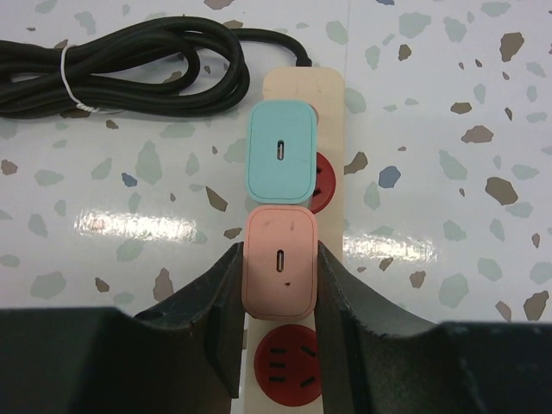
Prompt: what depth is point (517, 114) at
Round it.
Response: The z-distance from the camera to point (517, 114) is 0.22 meters.

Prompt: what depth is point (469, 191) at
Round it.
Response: The z-distance from the camera to point (469, 191) is 0.21 meters.

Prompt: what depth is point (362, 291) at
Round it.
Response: The z-distance from the camera to point (362, 291) is 0.09 meters.

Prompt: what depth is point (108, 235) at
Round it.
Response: The z-distance from the camera to point (108, 235) is 0.20 meters.

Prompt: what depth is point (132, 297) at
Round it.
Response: The z-distance from the camera to point (132, 297) is 0.19 meters.

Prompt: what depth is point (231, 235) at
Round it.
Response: The z-distance from the camera to point (231, 235) is 0.20 meters.

